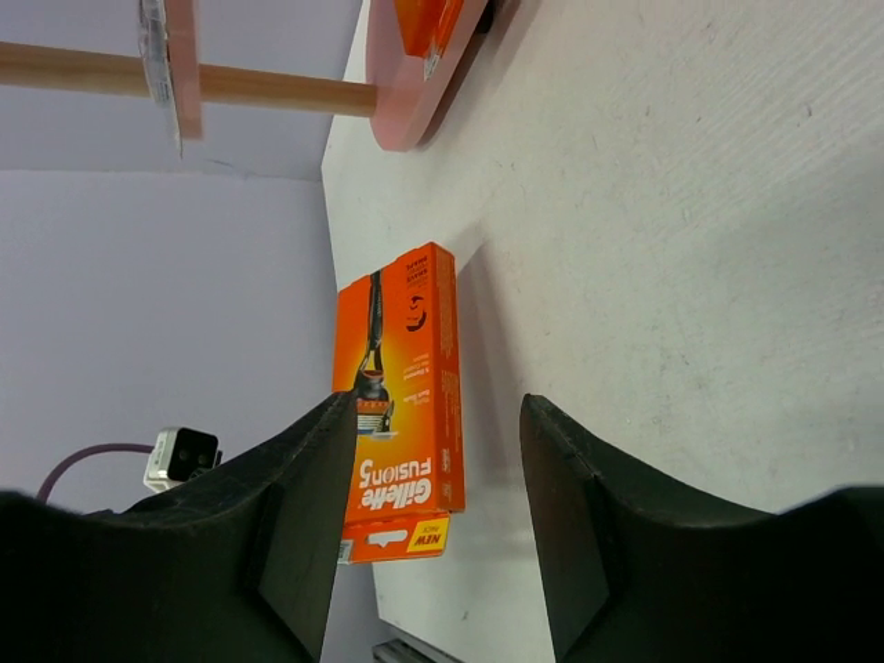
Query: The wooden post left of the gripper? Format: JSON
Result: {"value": true}
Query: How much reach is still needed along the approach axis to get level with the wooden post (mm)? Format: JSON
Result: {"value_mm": 321}
